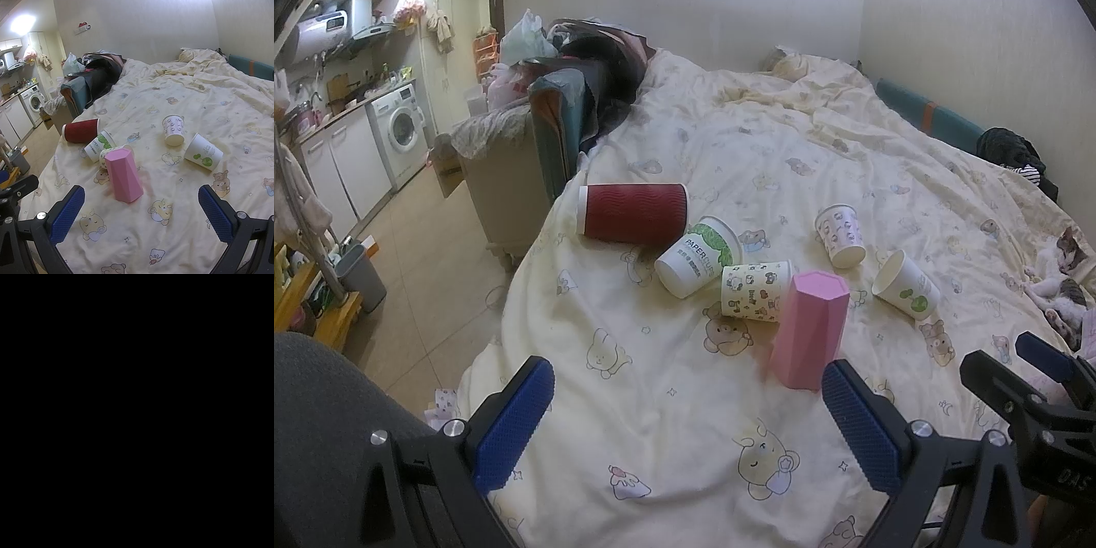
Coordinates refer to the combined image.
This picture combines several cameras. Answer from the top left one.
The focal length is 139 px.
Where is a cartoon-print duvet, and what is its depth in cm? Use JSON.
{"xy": [192, 222], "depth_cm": 21.1}
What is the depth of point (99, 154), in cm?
36.9
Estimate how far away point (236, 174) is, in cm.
26.4
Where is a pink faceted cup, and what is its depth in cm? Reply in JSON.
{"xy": [124, 175], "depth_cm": 24.6}
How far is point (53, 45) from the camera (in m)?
2.279
